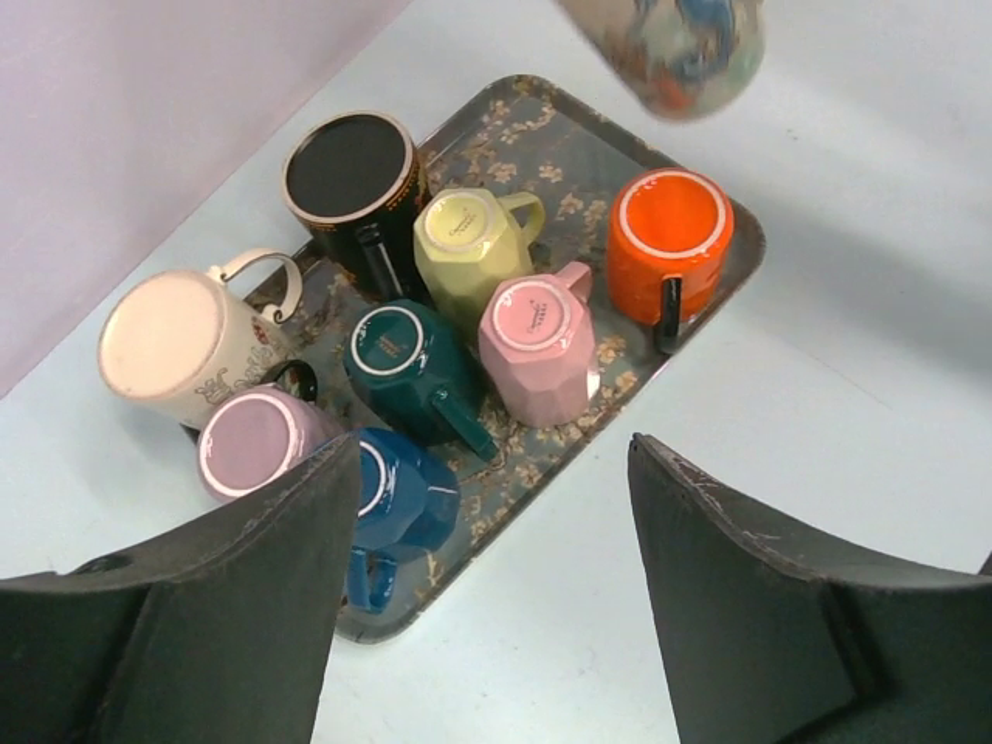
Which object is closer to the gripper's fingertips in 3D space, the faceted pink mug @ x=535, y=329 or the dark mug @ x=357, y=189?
The faceted pink mug.
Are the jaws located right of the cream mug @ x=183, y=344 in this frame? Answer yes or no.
Yes.
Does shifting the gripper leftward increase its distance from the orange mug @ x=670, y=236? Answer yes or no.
Yes.
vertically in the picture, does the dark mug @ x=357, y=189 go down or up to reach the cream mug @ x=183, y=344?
Down.
